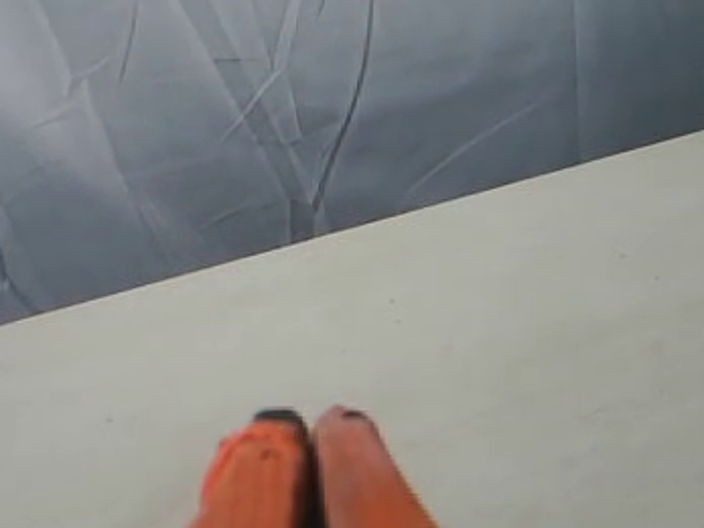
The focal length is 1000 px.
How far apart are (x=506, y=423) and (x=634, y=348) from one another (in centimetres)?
9.6

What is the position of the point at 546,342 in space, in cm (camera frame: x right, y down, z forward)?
(12.1, 4.8, 63.4)

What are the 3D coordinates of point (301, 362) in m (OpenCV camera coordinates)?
(-0.033, 0.064, 0.654)

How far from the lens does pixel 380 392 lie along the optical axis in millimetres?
624

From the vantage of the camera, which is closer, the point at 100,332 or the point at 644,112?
the point at 100,332

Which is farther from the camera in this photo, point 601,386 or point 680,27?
point 680,27

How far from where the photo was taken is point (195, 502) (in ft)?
1.919

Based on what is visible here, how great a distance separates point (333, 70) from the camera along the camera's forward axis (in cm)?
81.1

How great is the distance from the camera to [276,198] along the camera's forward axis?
876 millimetres

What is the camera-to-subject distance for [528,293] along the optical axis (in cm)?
66.8

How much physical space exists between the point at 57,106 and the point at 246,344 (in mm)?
261

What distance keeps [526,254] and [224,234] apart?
0.988ft

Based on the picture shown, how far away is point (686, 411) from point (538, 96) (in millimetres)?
365

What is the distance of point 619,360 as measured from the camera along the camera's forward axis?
615 mm

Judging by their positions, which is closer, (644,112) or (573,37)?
(573,37)

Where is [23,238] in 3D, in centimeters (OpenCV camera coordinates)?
(-27.7, -2.1, 83.0)

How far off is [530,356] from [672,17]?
37.5 cm

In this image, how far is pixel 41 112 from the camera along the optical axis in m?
0.774

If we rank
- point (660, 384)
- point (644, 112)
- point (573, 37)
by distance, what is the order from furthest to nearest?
point (644, 112)
point (573, 37)
point (660, 384)

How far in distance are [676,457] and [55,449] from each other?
1.214 ft

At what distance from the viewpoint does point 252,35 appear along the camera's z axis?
77.8 centimetres

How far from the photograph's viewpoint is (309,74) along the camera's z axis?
810mm

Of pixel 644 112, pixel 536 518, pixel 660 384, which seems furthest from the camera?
pixel 644 112
